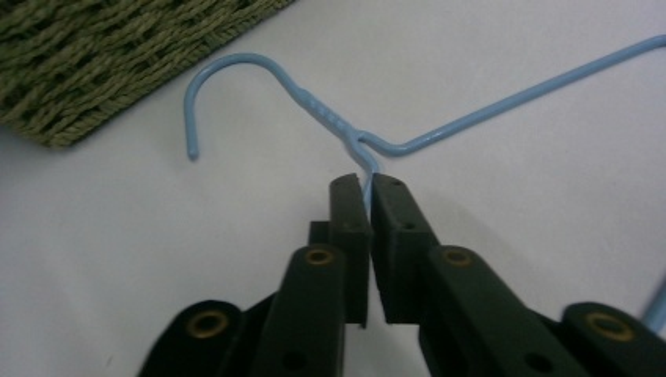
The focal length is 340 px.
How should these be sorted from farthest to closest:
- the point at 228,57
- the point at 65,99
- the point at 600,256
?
the point at 228,57, the point at 65,99, the point at 600,256

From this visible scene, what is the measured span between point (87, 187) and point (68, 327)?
0.187ft

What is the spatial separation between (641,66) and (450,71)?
0.080 meters

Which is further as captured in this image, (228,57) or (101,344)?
(228,57)

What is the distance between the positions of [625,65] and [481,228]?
10.1 centimetres

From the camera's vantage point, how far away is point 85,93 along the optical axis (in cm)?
14.3

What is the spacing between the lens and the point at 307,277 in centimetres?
6.3

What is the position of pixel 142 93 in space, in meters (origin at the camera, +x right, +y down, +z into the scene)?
(-0.088, -0.044, 0.158)

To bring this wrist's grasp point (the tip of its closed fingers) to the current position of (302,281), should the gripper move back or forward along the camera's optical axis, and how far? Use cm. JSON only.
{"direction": "back", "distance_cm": 5.0}

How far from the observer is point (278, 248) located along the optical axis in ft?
0.425

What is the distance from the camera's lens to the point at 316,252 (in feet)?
0.233

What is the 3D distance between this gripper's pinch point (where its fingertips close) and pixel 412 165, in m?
0.038

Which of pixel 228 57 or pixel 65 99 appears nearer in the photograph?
pixel 65 99

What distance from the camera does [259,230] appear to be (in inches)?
5.24

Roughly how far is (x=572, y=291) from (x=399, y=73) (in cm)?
10.9

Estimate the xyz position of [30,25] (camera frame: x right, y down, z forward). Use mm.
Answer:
(-106, -57, 119)

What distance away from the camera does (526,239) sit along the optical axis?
122mm

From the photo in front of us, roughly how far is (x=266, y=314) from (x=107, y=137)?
139 millimetres

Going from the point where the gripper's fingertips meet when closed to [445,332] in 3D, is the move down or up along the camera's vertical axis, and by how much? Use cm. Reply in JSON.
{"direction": "down", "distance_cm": 2.0}

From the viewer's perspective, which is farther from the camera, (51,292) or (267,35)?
(267,35)

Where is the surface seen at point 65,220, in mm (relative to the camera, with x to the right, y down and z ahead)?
(-112, 14, 142)

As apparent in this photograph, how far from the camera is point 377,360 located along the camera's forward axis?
4.42 inches

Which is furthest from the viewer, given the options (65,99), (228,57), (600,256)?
(228,57)

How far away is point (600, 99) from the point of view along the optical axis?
0.462ft

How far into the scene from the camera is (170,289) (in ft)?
0.418

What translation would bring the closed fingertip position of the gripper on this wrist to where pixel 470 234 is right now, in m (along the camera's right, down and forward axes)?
(0.042, 0.011, 0.012)

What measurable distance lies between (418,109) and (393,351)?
0.096m
